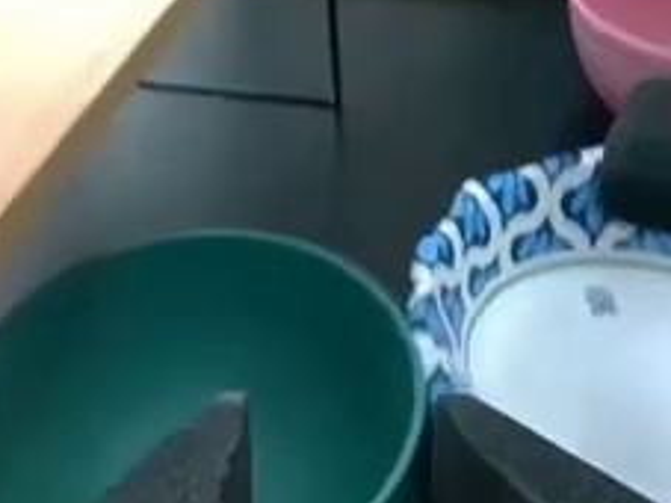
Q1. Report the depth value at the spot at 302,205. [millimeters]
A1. Roughly 468 millimeters

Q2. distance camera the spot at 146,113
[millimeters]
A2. Roughly 537 millimeters

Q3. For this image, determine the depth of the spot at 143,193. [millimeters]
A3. Roughly 484 millimeters

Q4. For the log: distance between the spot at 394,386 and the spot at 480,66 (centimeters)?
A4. Roughly 28.3 centimeters

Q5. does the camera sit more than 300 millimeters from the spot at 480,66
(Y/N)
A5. Y

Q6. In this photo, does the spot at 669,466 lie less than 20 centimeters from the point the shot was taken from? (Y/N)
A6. N

